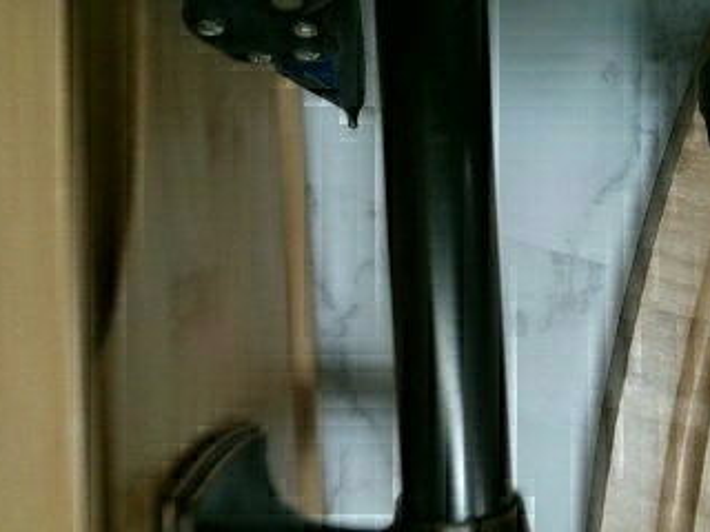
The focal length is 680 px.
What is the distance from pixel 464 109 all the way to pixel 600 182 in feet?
0.323

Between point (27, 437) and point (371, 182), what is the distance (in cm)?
14.1

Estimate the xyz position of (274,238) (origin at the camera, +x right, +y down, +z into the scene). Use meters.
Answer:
(-0.022, -0.008, 0.190)

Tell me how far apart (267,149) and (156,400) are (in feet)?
0.294

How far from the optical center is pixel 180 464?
12.7cm

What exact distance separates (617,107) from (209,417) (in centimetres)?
14.7

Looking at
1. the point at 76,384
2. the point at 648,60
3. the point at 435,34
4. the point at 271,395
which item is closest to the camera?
the point at 76,384

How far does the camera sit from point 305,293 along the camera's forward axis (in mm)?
213

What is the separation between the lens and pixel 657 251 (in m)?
0.187

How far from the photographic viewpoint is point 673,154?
0.191 m

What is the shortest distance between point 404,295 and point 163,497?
2.15 inches

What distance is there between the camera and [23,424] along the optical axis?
9.7 cm

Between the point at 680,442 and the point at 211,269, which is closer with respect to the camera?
the point at 211,269

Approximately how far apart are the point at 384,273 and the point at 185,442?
0.103 metres

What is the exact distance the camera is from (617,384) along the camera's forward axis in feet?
0.638

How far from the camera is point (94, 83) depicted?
0.343ft

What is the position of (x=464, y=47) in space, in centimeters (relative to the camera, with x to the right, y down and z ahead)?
(2.0, -3.9, 12.2)

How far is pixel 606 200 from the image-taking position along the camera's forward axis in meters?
0.204

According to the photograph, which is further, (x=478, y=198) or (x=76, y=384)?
(x=478, y=198)

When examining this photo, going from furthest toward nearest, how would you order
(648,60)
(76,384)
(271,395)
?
(648,60), (271,395), (76,384)

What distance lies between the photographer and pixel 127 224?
4.46 inches

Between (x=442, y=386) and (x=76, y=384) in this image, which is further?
(x=442, y=386)

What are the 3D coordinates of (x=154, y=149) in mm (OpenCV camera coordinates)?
(-36, -21, 125)
